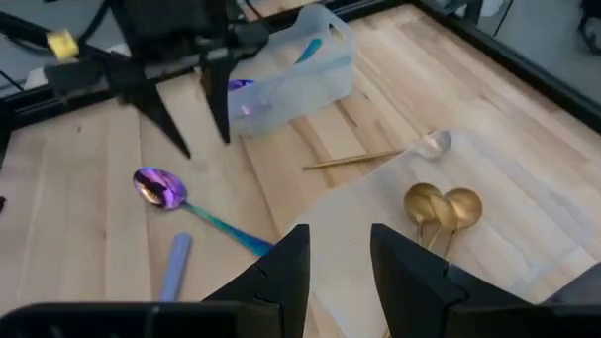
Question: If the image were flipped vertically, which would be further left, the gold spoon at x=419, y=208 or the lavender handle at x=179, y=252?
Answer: the lavender handle

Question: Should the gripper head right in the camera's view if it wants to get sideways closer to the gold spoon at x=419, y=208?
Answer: yes

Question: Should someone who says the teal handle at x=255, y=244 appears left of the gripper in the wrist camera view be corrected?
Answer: no

